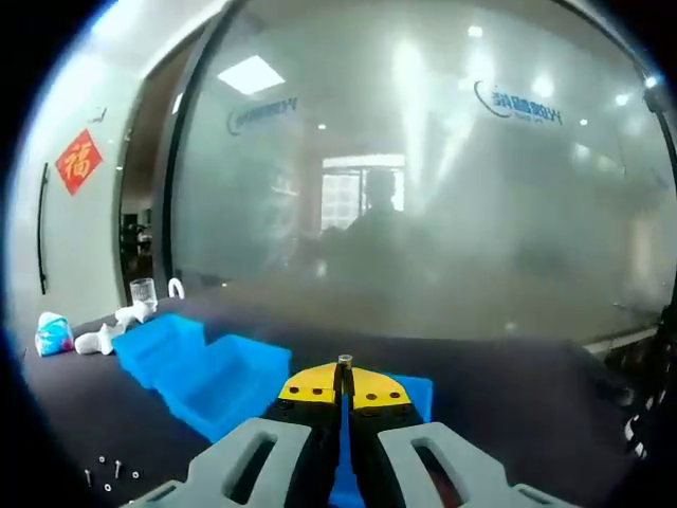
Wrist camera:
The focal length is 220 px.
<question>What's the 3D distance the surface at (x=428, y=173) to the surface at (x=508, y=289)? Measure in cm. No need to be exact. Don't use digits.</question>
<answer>Twenty-eight centimetres</answer>
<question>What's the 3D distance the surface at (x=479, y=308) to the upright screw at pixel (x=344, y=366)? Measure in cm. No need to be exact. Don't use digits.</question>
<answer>Forty centimetres</answer>
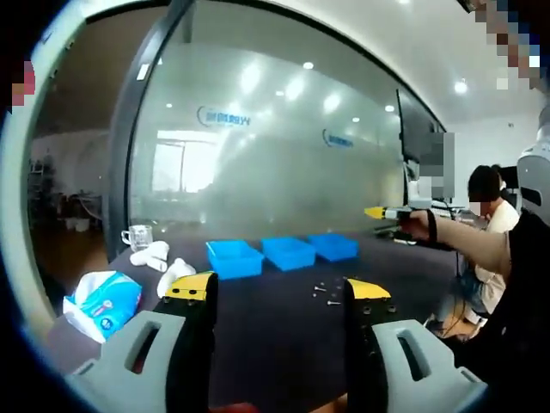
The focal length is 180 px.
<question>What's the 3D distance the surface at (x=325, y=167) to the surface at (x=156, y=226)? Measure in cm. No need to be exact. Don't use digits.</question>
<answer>Eighty-six centimetres</answer>
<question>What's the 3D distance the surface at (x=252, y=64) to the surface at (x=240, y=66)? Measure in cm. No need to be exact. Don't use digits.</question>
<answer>Seven centimetres</answer>
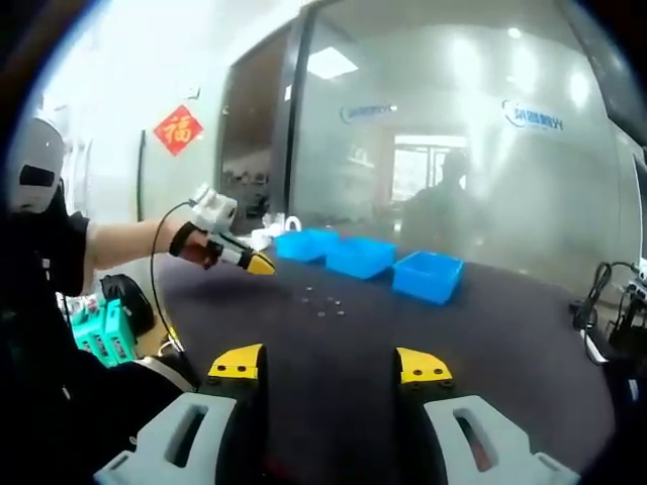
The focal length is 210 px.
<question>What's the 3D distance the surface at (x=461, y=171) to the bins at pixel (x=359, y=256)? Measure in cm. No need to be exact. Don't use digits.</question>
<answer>Forty-six centimetres</answer>
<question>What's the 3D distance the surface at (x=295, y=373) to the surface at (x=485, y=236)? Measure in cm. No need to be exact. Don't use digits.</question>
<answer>Sixty-six centimetres</answer>
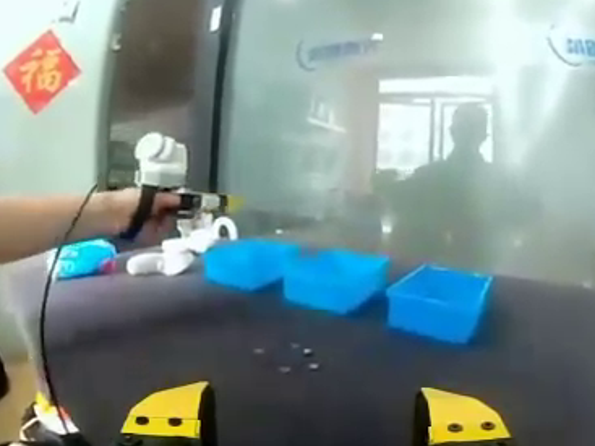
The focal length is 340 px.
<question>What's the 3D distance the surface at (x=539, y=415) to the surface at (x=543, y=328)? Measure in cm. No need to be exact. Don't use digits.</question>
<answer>Twenty-two centimetres</answer>
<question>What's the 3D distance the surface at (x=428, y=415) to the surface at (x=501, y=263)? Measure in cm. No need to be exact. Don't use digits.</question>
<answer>Sixty-nine centimetres</answer>
